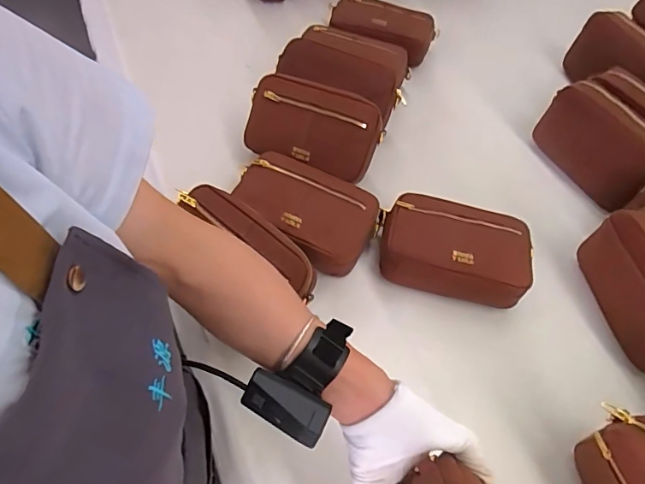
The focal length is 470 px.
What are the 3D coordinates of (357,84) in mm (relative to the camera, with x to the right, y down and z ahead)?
(55, -249, 748)

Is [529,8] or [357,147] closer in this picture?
[357,147]

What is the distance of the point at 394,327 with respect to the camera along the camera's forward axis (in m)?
0.621

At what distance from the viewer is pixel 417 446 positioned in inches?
16.29

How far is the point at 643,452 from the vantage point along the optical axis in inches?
17.34

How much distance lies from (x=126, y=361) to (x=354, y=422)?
0.739 ft

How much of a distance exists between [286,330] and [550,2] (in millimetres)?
1043

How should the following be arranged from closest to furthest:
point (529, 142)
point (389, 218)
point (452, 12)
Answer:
point (389, 218) → point (529, 142) → point (452, 12)

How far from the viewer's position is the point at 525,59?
0.937 metres

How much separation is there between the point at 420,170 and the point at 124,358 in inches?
23.84

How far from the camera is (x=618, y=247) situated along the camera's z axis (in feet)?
1.972

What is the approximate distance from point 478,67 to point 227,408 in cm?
75.8

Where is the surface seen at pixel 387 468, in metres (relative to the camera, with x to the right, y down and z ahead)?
(0.057, 0.199, 0.417)

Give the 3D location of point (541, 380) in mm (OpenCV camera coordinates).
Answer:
(263, 168, 572)

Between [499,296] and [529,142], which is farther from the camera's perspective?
[529,142]

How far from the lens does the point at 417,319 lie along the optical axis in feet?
2.059

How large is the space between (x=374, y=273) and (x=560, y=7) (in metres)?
0.812

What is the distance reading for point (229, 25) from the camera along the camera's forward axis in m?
0.914

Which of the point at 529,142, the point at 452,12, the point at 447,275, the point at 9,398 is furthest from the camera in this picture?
the point at 452,12

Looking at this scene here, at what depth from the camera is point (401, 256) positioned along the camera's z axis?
0.612 meters

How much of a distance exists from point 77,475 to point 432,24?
93.5cm

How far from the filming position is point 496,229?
63.3cm
